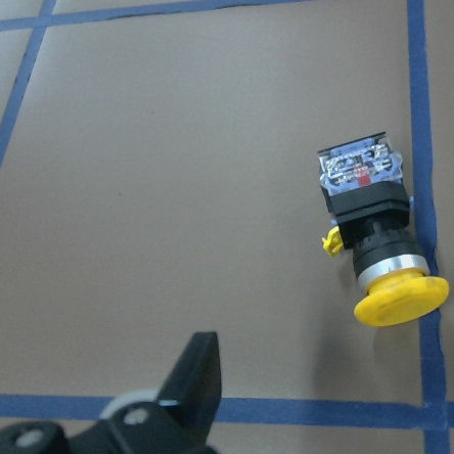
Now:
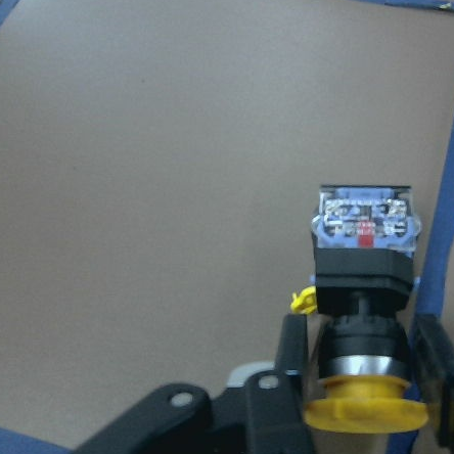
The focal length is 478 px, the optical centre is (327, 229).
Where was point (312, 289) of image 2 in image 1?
[336, 229]
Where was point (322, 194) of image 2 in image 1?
[321, 158]
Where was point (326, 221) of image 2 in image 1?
[330, 176]
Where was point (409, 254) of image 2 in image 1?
[399, 180]
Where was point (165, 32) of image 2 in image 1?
[157, 68]
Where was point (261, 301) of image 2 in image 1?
[296, 253]
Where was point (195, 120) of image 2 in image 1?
[204, 131]
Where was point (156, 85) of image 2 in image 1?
[164, 112]
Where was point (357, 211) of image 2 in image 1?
[351, 161]
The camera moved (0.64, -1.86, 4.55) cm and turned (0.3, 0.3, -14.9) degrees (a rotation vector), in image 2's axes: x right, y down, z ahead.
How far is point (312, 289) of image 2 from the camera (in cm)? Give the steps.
In image 1: (336, 229)
Lens distortion: small
Corrected for the turn = (336, 229) rotated by (-0.3, -0.3, 14.9) degrees = (333, 233)
Disparity in y = 233 - 289 = -56 px
Pixels from centre = 233 - 229 = 4 px
Depth = (focal length * move down - pixels from centre * move ahead) / disparity = (478 * (-1.86) - 4 * 4.55) / (-56) = (-889.08 - 18.2) / (-56) = -907.28 / (-56) = 16.2 cm
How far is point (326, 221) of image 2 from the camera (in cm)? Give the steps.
In image 1: (330, 176)
Lens distortion: small
Corrected for the turn = (330, 176) rotated by (-0.3, -0.3, 14.9) degrees = (341, 181)
Disparity in y = 181 - 221 = -40 px
Pixels from centre = 181 - 229 = -48 px
Depth = (focal length * move down - pixels from centre * move ahead) / disparity = (478 * (-1.86) - (-48) * 4.55) / (-40) = (-889.08 - (-218.4)) / (-40) = -670.68 / (-40) = 16.8 cm
